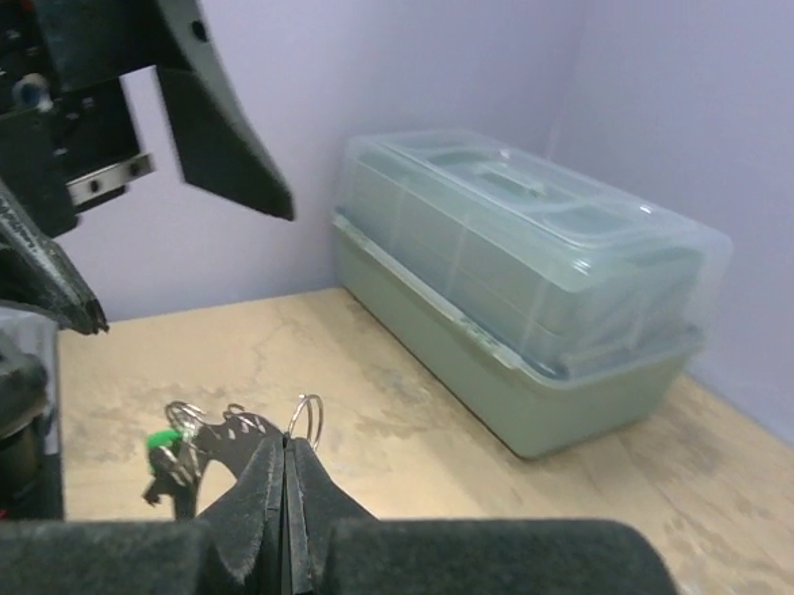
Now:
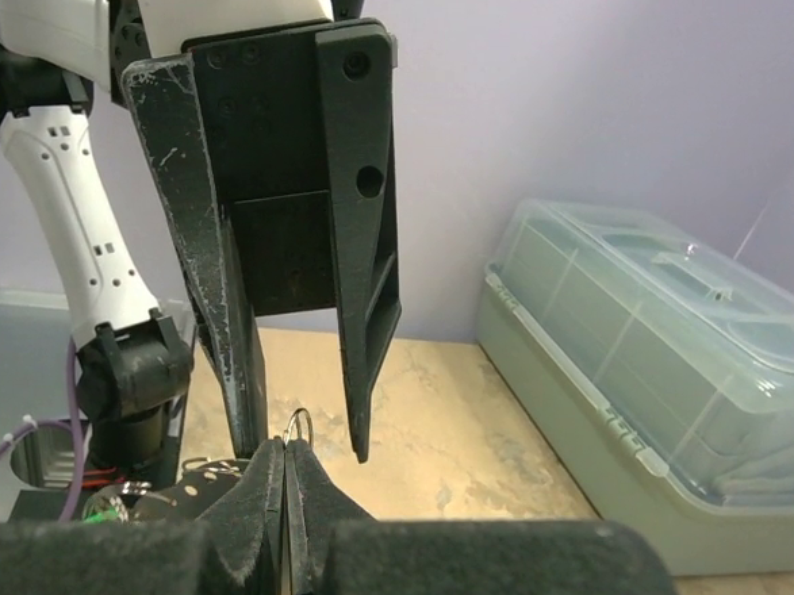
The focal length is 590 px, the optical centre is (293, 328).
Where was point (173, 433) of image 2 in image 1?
[51, 450]
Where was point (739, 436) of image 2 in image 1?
[569, 314]
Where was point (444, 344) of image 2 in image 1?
[309, 293]
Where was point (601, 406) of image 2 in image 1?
[456, 317]
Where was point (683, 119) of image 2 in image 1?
[476, 35]
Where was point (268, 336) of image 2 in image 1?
[132, 328]
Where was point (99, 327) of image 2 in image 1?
out of view
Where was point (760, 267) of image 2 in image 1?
[569, 160]
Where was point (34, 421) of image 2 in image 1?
out of view
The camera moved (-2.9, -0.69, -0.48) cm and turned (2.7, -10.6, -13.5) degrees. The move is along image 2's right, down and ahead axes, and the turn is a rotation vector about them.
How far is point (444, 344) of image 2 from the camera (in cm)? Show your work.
Match in image 1: (309, 293)
Lens distortion: small
With the camera's turn undone = (309, 293) rotated by (-2.7, 10.6, 13.5) degrees = (424, 338)
Shift in x = 424 - 444 = -20 px
Pixels from centre = 424 - 293 = 131 px
Depth = (focal length * move right - pixels from centre * move ahead) / shift = (590 * (-2.9) - 131 * (-0.48)) / (-20) = (-1711 - (-62.88)) / (-20) = -1648.12 / (-20) = 82.4 cm
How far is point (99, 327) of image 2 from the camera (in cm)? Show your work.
Match in image 1: out of view, so can't triangulate
Depth ≈ 46.3 cm
